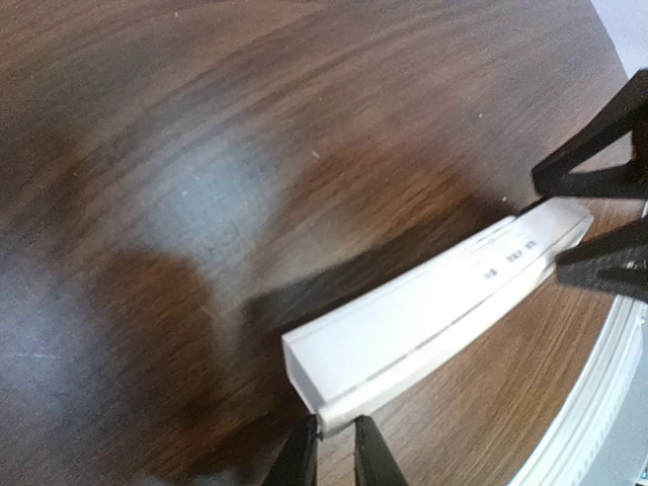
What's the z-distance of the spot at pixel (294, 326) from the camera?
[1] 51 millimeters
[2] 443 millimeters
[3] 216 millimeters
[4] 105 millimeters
4
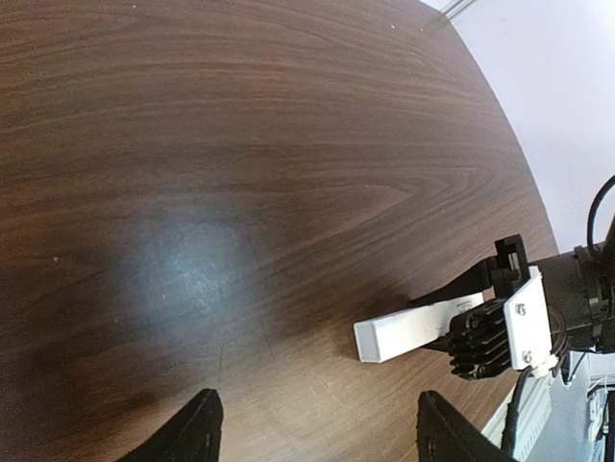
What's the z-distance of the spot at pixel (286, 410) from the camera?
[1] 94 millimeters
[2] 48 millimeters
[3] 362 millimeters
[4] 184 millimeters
4
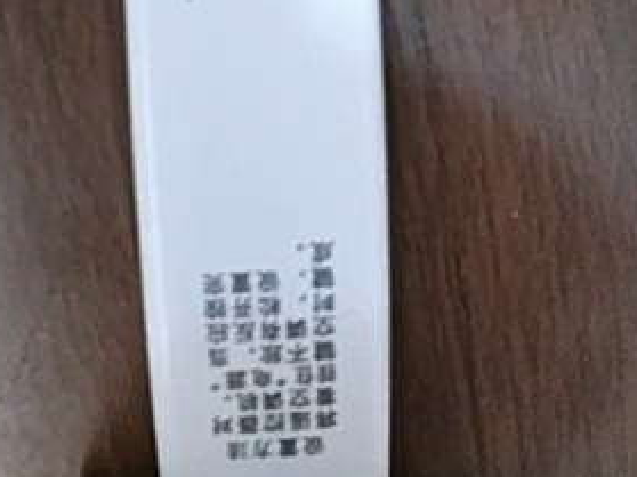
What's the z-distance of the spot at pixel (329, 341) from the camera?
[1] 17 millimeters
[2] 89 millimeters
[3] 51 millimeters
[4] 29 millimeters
2
